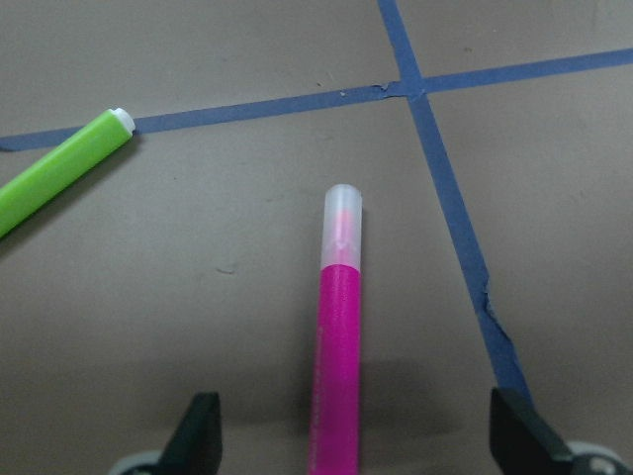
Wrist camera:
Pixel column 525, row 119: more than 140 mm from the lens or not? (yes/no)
Yes.
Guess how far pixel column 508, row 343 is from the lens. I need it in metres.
0.167
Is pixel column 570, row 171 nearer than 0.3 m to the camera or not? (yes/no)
Yes.
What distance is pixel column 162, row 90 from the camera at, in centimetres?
23.2
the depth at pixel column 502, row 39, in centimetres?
23.7
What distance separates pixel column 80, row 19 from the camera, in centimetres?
26.0
